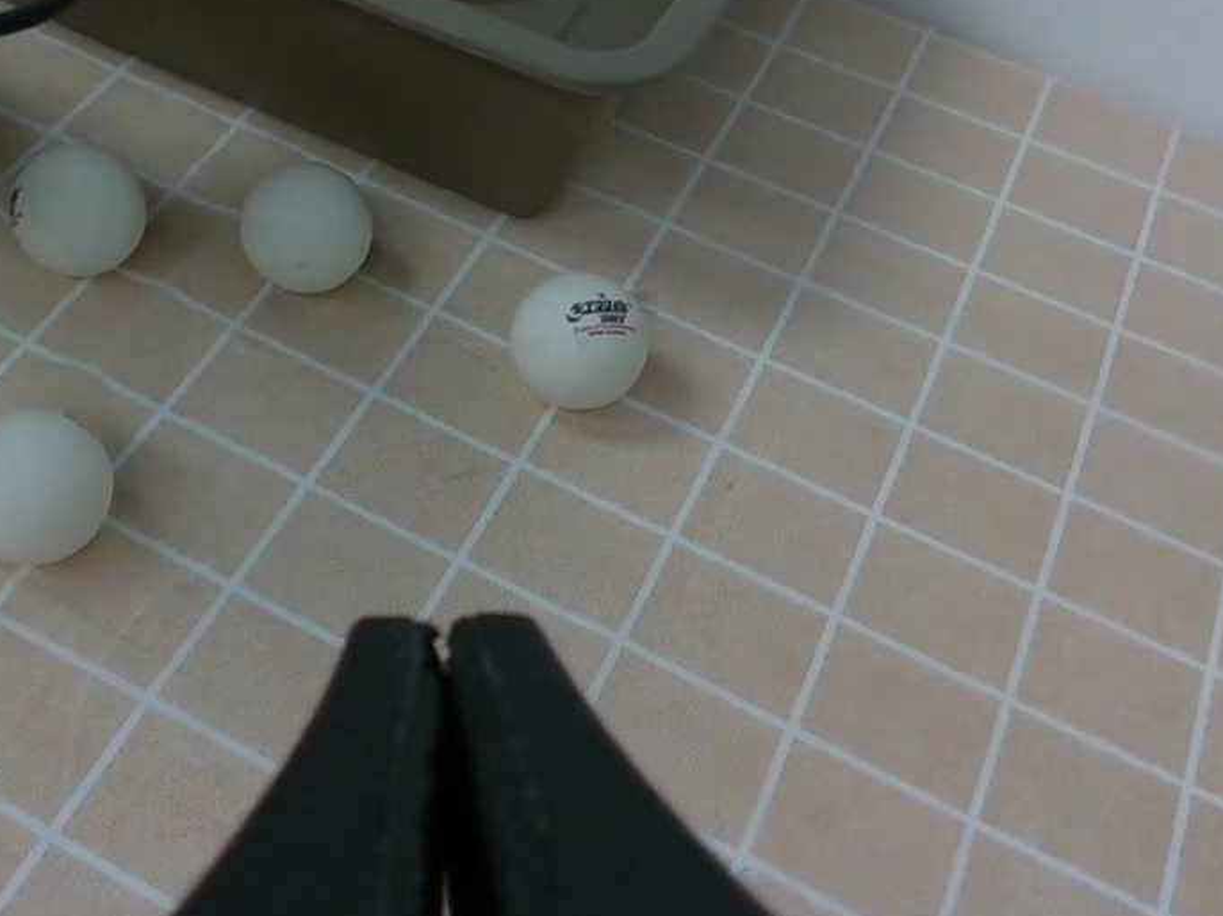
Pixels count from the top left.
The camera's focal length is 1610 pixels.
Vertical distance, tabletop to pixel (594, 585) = 0.0 inches
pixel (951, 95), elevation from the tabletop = 0.0 inches
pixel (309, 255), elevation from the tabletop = 1.0 inches
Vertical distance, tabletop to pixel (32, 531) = 1.0 inches
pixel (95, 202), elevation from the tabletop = 1.3 inches
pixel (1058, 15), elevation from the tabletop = 0.8 inches
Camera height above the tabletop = 14.3 inches
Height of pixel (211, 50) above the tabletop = 0.9 inches
